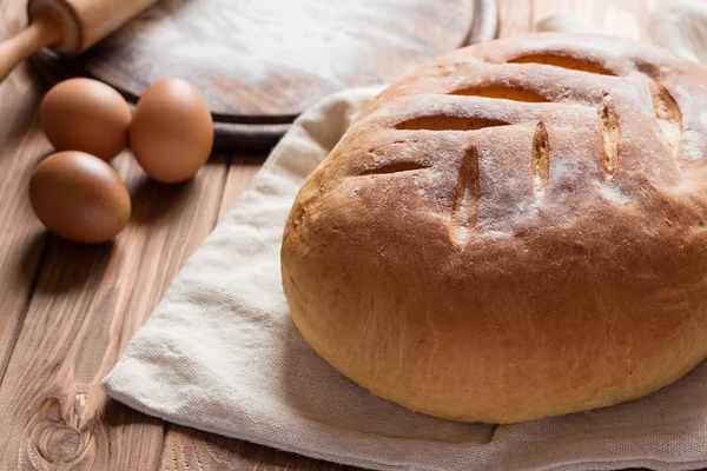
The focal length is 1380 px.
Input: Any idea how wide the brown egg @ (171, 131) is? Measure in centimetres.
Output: ~4.5 centimeters.
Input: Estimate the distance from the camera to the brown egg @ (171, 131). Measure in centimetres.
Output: ~73.9 centimeters.
